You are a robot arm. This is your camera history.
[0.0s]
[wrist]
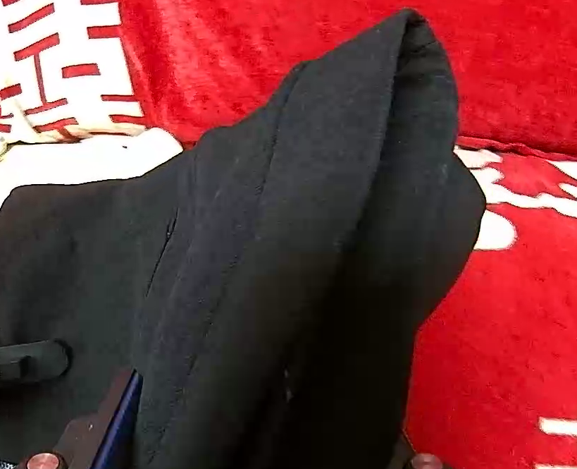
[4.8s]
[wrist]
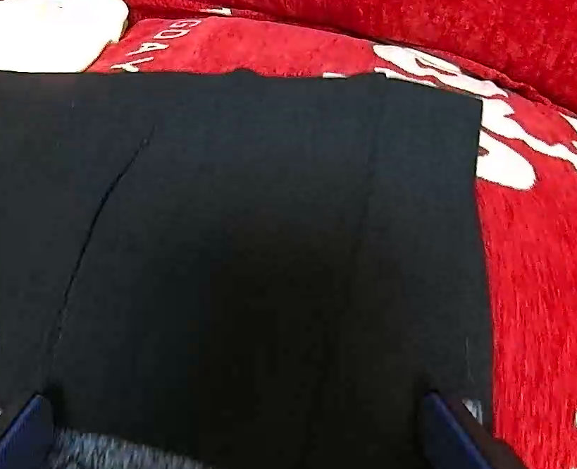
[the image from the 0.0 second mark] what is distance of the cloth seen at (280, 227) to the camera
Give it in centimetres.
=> Roughly 8.1 centimeters.
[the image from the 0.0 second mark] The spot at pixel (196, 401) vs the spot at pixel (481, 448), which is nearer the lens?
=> The spot at pixel (196, 401), I think.
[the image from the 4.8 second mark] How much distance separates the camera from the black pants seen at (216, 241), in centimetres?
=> The camera is 12.8 centimeters from the black pants seen at (216, 241).
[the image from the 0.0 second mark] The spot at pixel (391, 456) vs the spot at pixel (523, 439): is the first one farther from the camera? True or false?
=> False
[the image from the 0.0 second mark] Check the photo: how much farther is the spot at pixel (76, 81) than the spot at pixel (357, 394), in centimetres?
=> 48.3 centimeters behind.
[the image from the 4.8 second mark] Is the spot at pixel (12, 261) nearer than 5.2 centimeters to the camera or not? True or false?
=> False
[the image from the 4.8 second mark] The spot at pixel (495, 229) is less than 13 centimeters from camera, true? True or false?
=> False
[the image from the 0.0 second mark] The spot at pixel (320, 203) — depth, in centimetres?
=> Around 8.0 centimeters.
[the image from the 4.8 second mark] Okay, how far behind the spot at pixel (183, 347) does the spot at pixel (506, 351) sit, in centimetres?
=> Around 7.4 centimeters deeper.
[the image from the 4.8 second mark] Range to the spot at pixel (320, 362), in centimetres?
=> Close to 11.0 centimeters.
